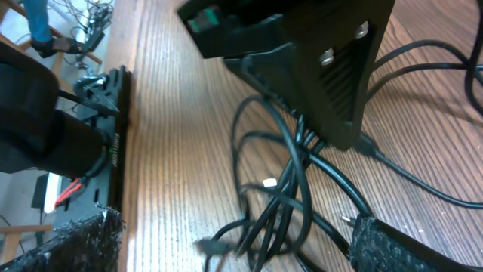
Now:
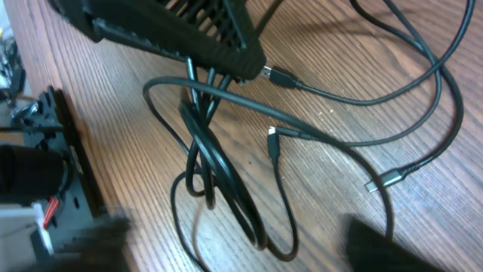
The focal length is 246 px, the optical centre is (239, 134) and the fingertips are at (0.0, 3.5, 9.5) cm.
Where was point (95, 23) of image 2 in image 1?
[238, 60]
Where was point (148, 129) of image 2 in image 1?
[198, 150]
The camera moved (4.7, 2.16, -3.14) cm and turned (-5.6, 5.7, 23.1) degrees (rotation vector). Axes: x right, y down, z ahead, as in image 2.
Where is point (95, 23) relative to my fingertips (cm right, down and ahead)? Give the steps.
Match in image 1: (238, 60)
Lens distortion: small
Without the rotation = (238, 60) rotated by (5.6, -5.7, -23.1) degrees = (178, 44)
Parallax in x = 178 - 95 = 83 px
Pixels from centre = 178 - 239 = -61 px
Depth = (focal length · move right - pixels from centre · move ahead) / parallax = (246 · 4.7 - (-61) · (-3.14)) / 83 = (1156.2 - 191.54) / 83 = 964.66 / 83 = 11.6 cm
Right of the camera ≈ -6.9 cm
Down from the camera ≈ -5.3 cm
From the fingertips = (right, down, depth) - fingertips = (-6.9, -5.3, 11.6) - (0.0, 3.5, 9.5) = (-6.9, -8.8, 2.1) cm
Is that point where the fingertips would close? no
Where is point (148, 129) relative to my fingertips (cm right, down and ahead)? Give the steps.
Match in image 1: (198, 150)
Lens distortion: small
Without the rotation = (198, 150) rotated by (5.6, -5.7, -23.1) degrees = (178, 147)
Parallax in x = 178 - 148 = 30 px
Pixels from centre = 178 - 239 = -61 px
Depth = (focal length · move right - pixels from centre · move ahead) / parallax = (246 · 4.7 - (-61) · (-3.14)) / 30 = (1156.2 - 191.54) / 30 = 964.66 / 30 = 32.2 cm
Right of the camera ≈ -12.1 cm
Down from the camera ≈ -0.7 cm
From the fingertips = (right, down, depth) - fingertips = (-12.1, -0.7, 32.2) - (0.0, 3.5, 9.5) = (-12.1, -4.2, 22.7) cm
Is that point where the fingertips would close? no
